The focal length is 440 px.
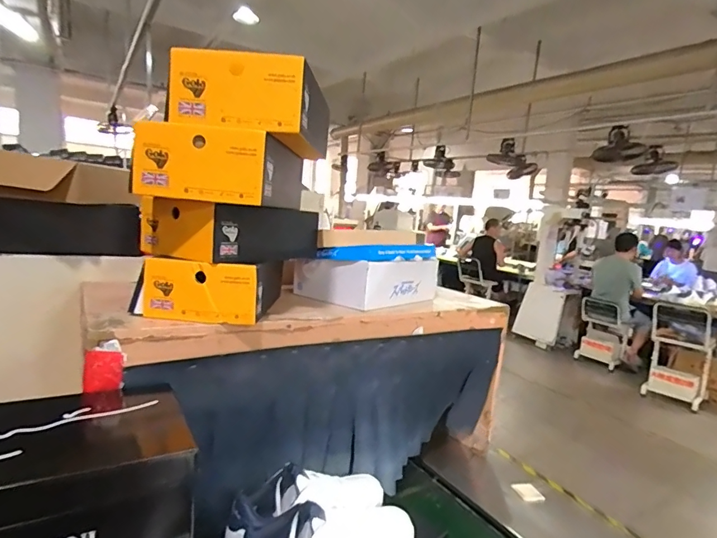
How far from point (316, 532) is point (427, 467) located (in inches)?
25.39

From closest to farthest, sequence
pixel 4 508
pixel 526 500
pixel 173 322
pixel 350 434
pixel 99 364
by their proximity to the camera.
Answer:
1. pixel 4 508
2. pixel 99 364
3. pixel 173 322
4. pixel 350 434
5. pixel 526 500

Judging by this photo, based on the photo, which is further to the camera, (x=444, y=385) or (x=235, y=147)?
(x=444, y=385)

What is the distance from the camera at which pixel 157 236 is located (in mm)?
824

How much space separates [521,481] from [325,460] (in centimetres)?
55.6

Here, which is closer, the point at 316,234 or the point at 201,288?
the point at 201,288

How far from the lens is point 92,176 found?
2.918 feet

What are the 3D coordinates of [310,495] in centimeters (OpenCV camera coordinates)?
(-7.8, 36.7, 71.1)

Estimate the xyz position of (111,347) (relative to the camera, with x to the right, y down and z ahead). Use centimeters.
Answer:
(-38.3, 12.2, 68.2)

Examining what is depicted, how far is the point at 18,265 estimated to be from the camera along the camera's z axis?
91.8cm

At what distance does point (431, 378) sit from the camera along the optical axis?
41.57 inches

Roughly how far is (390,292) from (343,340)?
185 millimetres

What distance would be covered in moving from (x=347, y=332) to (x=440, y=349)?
0.266m

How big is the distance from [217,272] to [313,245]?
0.984 ft

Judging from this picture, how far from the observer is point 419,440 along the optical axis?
112.6cm

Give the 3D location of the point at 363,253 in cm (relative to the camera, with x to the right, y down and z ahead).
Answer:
(1.1, -3.6, 98.9)

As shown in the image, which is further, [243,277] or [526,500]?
[526,500]

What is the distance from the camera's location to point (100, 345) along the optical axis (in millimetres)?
672

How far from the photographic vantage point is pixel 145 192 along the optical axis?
0.733 m

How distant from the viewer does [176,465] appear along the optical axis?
50.7 centimetres

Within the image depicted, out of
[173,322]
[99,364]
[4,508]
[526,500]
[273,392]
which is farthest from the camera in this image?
[526,500]

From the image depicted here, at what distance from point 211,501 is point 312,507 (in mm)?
238

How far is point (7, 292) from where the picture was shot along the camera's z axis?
920 mm
